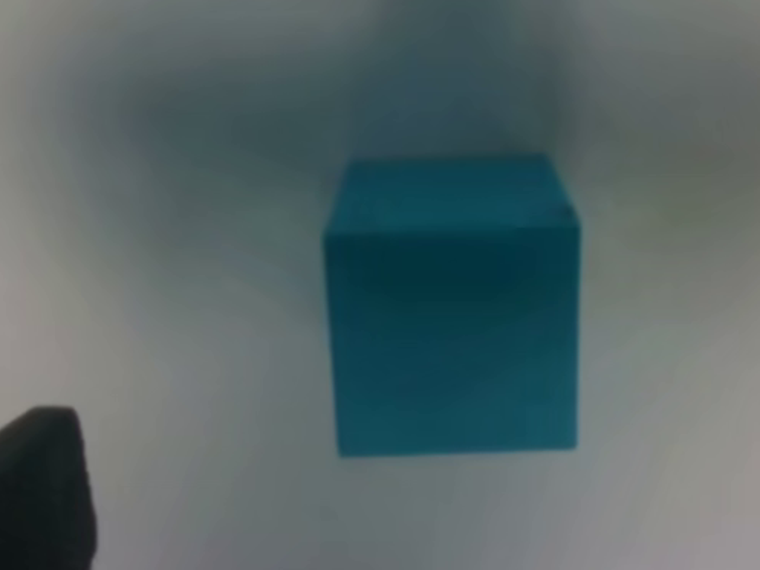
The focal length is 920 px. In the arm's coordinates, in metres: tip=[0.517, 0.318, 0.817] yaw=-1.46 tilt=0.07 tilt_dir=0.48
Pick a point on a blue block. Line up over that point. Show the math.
Blue block: pixel (453, 255)
Going straight down, the gripper lands at: (450, 338)
Offset right in the image ≈ 0.001 m
Offset up in the image ≈ 0.015 m
Image right, in the arm's axes = (cos(yaw), sin(yaw)) = (cos(-1.46), sin(-1.46)) = (0.111, -0.994)
Image up, in the arm's axes = (-sin(yaw), cos(yaw)) = (0.994, 0.111)
Move = offset right × image right + offset up × image up = 0.001 × (0.111, -0.994) + 0.015 × (0.994, 0.111) = (0.015, 0.001) m
New position = tip + move = (0.517, 0.318) + (0.015, 0.001) = (0.532, 0.319) m
Length of the move = √(0.015² + 0.001²) = 0.015 m
Lined up to begin with (within 0.02 m)? 0.015 < 0.02, so yes
